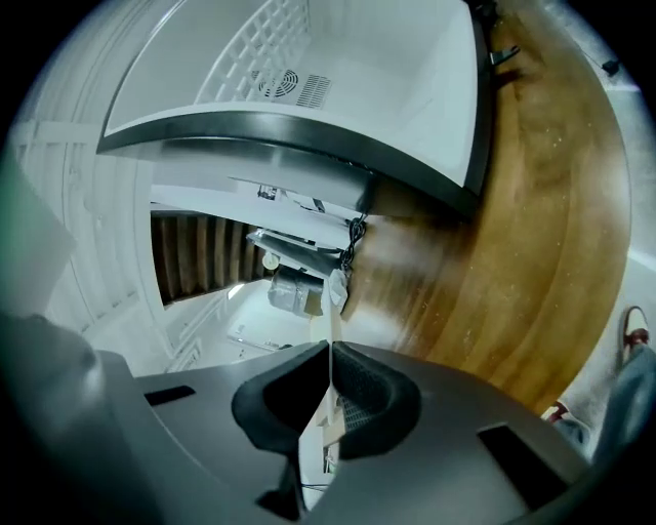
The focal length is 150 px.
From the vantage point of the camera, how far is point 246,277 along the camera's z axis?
3011 millimetres

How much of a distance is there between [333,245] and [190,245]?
222.0 centimetres

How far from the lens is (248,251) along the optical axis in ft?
9.221

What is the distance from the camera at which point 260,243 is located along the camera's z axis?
1.131 m

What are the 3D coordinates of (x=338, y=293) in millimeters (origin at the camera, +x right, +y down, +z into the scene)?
(36, 85, 477)

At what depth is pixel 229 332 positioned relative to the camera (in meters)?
3.314

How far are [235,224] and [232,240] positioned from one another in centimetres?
30.2

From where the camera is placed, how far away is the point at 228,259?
2546 millimetres

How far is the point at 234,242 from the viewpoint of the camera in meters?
2.503

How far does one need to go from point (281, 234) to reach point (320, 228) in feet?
1.082

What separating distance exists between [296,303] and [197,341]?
2.469 metres

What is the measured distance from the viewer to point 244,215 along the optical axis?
49.49 inches

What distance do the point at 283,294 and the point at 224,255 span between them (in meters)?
1.269

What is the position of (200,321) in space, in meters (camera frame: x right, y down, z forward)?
(-2.591, 1.125, 2.554)

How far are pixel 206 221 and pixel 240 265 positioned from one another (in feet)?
3.435

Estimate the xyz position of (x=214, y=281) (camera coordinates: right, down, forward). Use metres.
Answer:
(-2.096, 0.281, 2.520)

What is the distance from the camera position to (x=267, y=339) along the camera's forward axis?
138.57 inches

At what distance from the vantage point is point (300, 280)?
2.379 metres
